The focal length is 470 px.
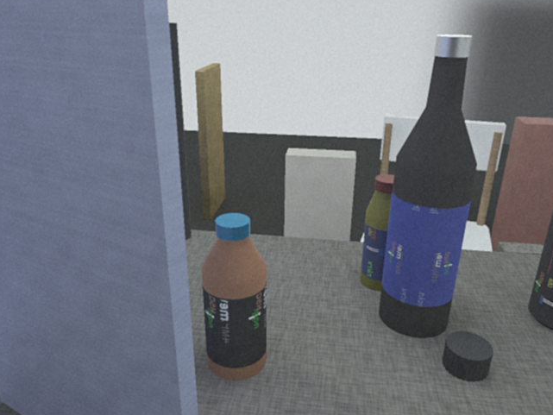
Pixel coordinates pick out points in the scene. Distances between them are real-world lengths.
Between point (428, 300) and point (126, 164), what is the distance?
364 mm

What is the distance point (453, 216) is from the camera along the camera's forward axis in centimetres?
45.1

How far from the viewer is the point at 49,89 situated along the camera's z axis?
0.237 m

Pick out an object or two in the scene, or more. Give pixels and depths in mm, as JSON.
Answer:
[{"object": "bottle", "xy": [235, 301], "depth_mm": 410}, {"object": "cap", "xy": [467, 355], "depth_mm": 443}]

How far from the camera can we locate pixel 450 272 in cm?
48.0

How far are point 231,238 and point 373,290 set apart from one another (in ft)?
0.842

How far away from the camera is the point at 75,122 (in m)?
0.235

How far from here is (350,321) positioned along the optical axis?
0.530 metres

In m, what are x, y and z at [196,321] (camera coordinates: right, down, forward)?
(-0.089, 0.127, 0.527)

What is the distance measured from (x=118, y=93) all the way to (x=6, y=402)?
13.29 inches

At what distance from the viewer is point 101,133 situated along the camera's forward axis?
0.228 metres

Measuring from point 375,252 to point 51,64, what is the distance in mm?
427

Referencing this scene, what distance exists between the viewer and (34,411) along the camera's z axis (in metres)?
0.386

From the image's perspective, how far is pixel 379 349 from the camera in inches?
19.18

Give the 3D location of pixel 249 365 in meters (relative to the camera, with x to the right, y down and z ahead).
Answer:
(-0.025, 0.148, 0.442)
